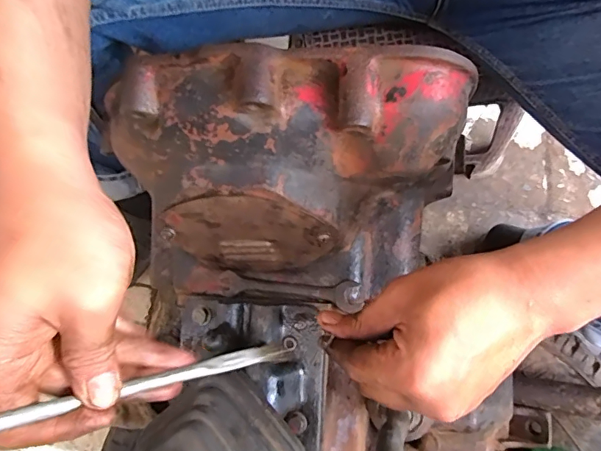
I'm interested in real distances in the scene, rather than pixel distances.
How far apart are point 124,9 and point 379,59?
0.198m

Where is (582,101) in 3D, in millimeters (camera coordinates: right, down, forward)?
(227, -100, 358)

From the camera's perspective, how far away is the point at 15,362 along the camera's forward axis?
207 mm

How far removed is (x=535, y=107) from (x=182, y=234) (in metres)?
0.336

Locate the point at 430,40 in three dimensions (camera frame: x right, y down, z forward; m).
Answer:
(0.144, -0.204, 0.502)

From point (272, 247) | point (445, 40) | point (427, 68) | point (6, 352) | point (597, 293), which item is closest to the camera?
point (6, 352)

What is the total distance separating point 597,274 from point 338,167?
0.194 metres

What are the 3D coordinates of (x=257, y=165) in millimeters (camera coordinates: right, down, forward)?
(-33, -46, 358)

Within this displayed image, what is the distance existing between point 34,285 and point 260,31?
0.321m

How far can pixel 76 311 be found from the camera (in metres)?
0.208

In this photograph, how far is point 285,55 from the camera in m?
0.324

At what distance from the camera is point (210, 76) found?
13.41 inches

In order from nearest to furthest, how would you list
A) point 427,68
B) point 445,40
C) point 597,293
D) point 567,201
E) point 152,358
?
point 597,293
point 152,358
point 427,68
point 445,40
point 567,201

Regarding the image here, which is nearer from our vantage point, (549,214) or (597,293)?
(597,293)

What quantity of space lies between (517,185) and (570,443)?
0.401 m

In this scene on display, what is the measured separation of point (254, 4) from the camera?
1.303 ft

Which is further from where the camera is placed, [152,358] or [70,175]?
[152,358]

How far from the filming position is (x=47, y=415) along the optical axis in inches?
8.66

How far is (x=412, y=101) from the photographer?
312 millimetres

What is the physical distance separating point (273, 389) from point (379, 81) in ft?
0.829

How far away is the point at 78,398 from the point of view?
228 mm

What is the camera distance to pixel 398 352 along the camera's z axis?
244 mm
